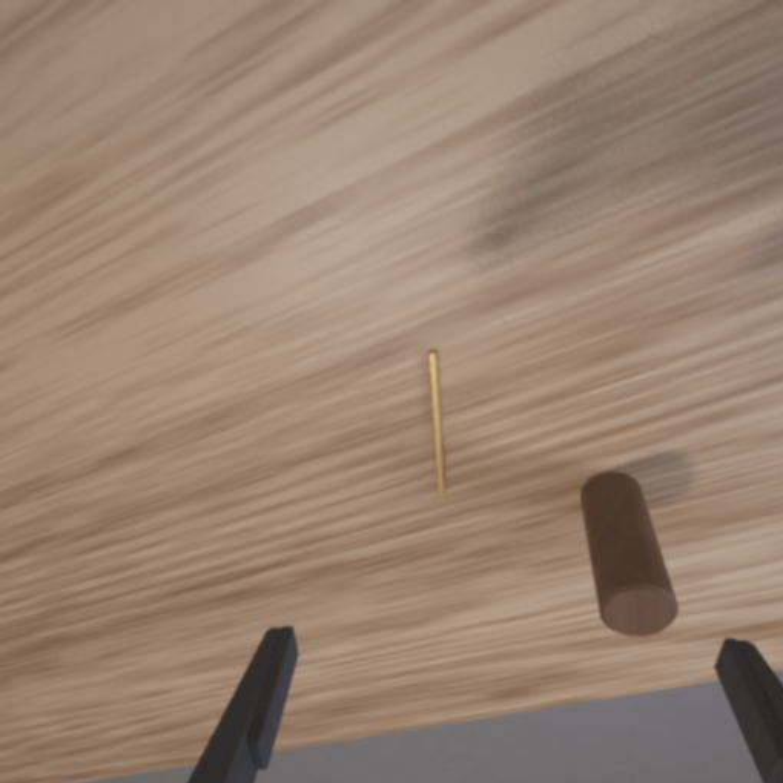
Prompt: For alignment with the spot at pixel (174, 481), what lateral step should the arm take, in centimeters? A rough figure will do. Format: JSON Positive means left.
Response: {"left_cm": 14}

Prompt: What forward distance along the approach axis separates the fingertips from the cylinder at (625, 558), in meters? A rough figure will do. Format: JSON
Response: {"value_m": 0.09}

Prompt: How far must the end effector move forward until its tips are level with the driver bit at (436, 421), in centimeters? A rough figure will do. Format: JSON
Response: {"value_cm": 14}

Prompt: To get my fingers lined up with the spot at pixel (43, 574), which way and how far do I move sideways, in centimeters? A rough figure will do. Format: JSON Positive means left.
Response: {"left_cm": 24}

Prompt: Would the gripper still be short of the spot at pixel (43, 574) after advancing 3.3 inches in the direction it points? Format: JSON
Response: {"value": true}

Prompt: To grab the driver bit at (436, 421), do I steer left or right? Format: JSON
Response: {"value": "left"}

